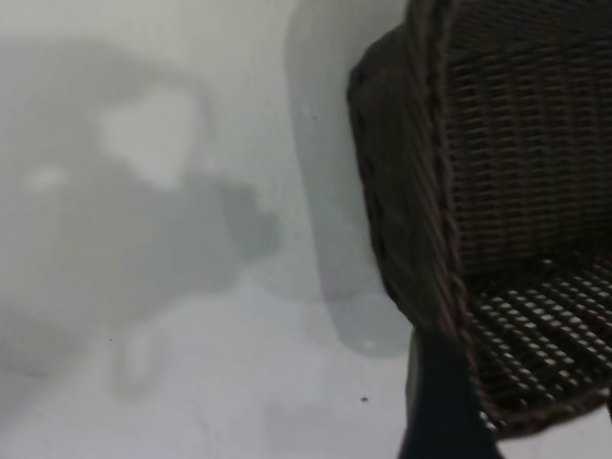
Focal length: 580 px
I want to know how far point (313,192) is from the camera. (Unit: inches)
That's 12.2 inches.
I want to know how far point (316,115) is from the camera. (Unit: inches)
That's 12.0 inches.
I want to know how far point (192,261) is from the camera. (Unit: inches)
That's 11.4 inches.
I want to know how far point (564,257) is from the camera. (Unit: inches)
That's 14.3 inches.
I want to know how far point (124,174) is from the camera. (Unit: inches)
That's 10.7 inches.
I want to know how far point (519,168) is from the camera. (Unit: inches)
That's 13.6 inches.
